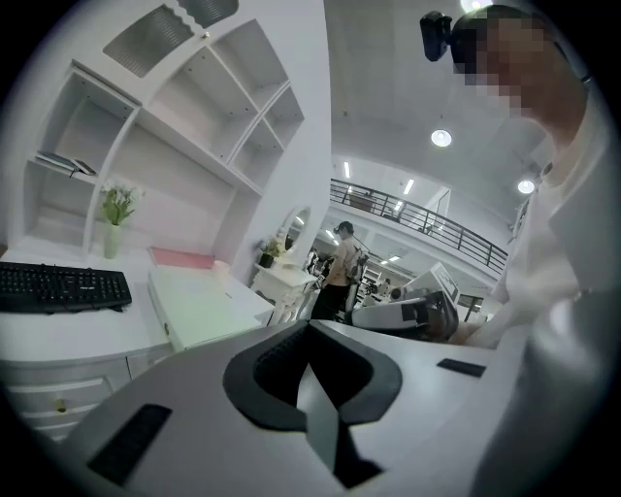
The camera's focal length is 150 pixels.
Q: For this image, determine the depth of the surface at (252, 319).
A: 405 millimeters.
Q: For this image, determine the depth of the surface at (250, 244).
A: 1189 millimeters.
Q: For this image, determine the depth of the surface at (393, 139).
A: 3471 millimeters.
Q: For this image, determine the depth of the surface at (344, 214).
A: 4446 millimeters.
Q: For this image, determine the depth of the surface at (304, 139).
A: 1214 millimeters.
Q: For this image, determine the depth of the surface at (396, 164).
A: 3816 millimeters.
